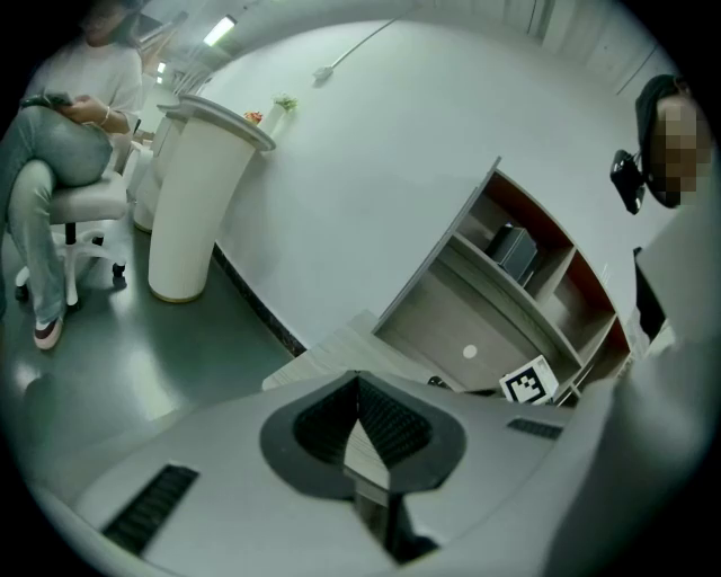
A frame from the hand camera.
| camera proximity point (372, 158) vs point (300, 193) | point (372, 158) |
| camera range to point (472, 213) (centimetres) | 44.9 |
| 3D distance between point (325, 174) and point (300, 193) (centimetres) | 13.6 |
| range offset point (325, 174) behind point (404, 162) (centimetres) | 9.8 |
